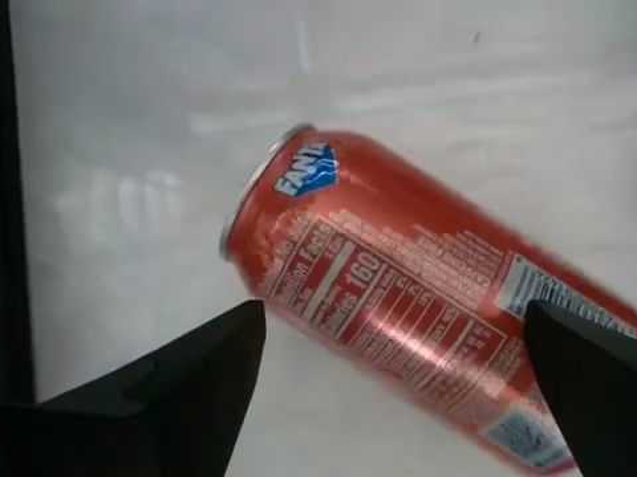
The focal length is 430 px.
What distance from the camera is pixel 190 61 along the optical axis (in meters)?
0.19

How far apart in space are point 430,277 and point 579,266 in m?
0.10

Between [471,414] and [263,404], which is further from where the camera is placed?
[263,404]

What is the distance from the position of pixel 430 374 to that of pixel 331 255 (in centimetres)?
4.1

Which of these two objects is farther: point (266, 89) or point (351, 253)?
point (266, 89)

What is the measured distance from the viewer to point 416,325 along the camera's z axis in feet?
0.36

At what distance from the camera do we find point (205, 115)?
19.3cm

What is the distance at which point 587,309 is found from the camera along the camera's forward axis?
0.357 feet

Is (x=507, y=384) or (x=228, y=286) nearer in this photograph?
(x=507, y=384)

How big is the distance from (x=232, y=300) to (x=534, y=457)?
5.10 inches

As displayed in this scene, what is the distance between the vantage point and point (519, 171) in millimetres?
175

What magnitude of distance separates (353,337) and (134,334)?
124mm

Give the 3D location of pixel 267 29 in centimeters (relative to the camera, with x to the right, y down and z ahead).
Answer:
(-2.2, -9.1, 19.0)

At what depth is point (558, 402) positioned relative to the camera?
0.288 feet

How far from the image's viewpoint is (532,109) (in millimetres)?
174

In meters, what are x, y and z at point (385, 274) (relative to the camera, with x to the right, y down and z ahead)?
(0.017, 0.009, 0.108)

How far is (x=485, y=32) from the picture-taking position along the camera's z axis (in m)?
0.18

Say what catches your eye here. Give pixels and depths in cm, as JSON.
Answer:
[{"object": "red fanta can", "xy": [422, 293], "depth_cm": 10.7}, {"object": "white tabletop", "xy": [166, 119], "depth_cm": 19.6}]
